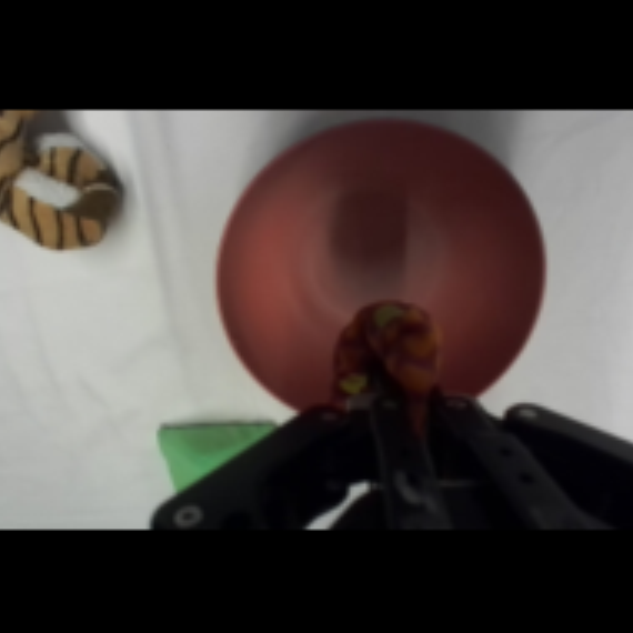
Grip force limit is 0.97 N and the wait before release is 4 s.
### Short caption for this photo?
Gripper with patterned item over bowl

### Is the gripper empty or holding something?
The gripper is holding a patterned orange-red item.

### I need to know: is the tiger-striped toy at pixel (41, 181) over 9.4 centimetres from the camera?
yes

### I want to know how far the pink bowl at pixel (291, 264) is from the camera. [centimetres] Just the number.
26.1

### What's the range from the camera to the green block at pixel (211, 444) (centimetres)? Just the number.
31.9

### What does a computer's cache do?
It keeps often-used data close at hand so it can be fetched faster.

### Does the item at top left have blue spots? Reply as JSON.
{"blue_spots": false, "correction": "It is tan with dark stripes"}

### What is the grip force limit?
The grip force limit is 0.97 N.

